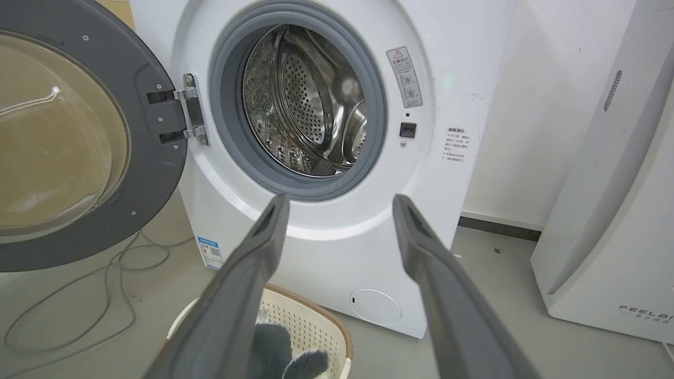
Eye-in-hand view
Give the depth of the white appliance seen at [621, 210] relative to the camera. Round it. Answer in a sentence. -> In camera coordinates, the white appliance seen at [621, 210] has a depth of 0.46 m.
Guess how far the machine seen at [326, 237] is from the lens. Round it. Answer in a sentence. -> From where the picture was taken, the machine seen at [326, 237] is about 0.52 m away.
What's the camera's distance to point [532, 229]? Round it. Answer in a sentence. -> From the viewpoint of this photo, point [532, 229] is 0.85 m away.
Find the depth of point [109, 217]. Round it. Answer in a sentence. -> Point [109, 217] sits 0.46 m from the camera.
